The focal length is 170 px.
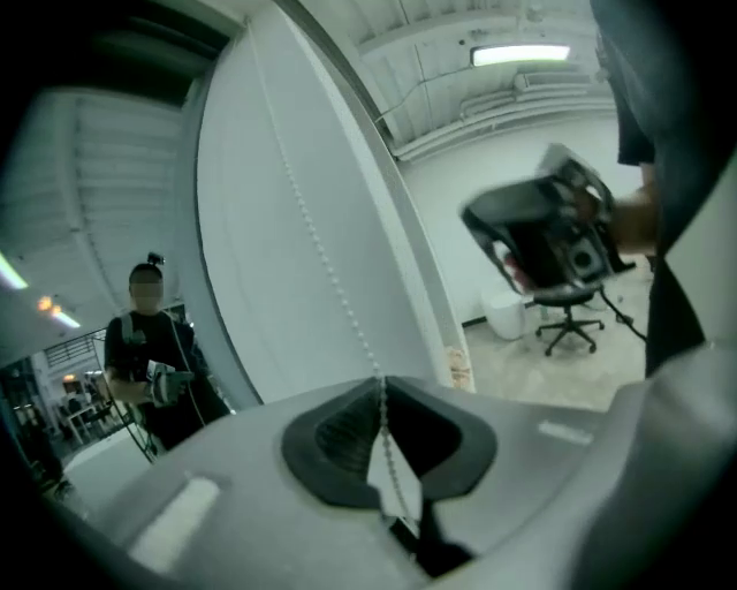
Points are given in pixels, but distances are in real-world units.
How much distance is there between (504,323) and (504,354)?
322 millimetres

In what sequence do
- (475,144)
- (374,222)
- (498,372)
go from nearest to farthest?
(374,222) < (498,372) < (475,144)

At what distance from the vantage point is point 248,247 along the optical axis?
20.1 centimetres

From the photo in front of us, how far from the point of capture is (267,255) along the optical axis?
0.190 meters

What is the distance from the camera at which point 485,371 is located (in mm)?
1314

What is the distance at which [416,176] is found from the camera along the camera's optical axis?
2.099 m

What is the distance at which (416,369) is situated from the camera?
0.154 meters

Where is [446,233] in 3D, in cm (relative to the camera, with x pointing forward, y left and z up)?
(211.9, -93.2, 77.3)

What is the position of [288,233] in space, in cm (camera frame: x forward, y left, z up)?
(17.3, 9.5, 6.5)

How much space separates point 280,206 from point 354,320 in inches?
5.96

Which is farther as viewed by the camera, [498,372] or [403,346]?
[498,372]

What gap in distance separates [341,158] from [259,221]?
0.419 feet

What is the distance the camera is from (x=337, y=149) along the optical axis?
0.453ft

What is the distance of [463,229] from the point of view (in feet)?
6.684

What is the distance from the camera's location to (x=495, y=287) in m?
2.035

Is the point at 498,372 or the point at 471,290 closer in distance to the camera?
the point at 498,372

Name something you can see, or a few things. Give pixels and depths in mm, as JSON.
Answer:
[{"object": "blind", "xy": [305, 254], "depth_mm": 170}]

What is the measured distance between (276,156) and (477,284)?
8.041 ft
